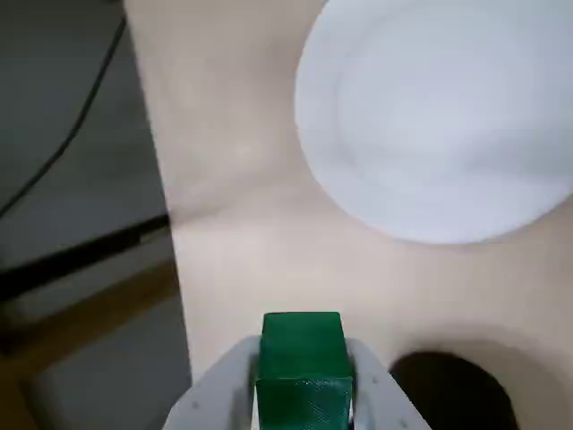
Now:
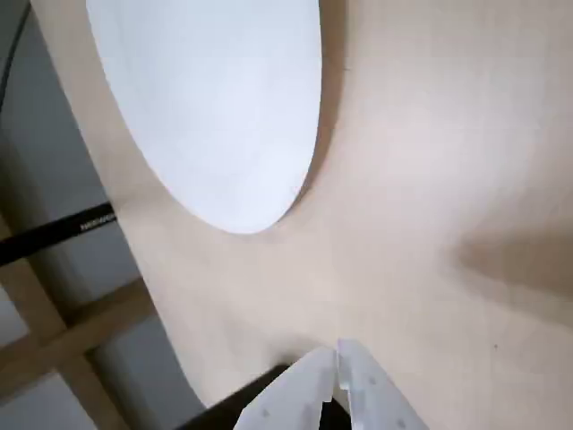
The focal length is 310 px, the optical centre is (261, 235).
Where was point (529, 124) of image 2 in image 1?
out of view
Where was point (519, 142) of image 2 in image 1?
out of view
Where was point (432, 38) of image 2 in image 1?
out of view
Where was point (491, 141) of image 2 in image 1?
out of view
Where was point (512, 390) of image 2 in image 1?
out of view
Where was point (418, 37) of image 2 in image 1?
out of view
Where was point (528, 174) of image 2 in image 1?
out of view
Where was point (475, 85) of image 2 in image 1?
out of view
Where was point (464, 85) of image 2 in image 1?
out of view
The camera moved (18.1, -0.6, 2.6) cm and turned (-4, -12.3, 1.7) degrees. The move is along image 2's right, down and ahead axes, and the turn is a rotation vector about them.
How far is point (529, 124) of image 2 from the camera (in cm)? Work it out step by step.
In image 1: out of view, so can't triangulate
Estimated depth ~ 8.8 cm
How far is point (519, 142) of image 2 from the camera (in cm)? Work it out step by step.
In image 1: out of view, so can't triangulate
Estimated depth ~ 9.2 cm
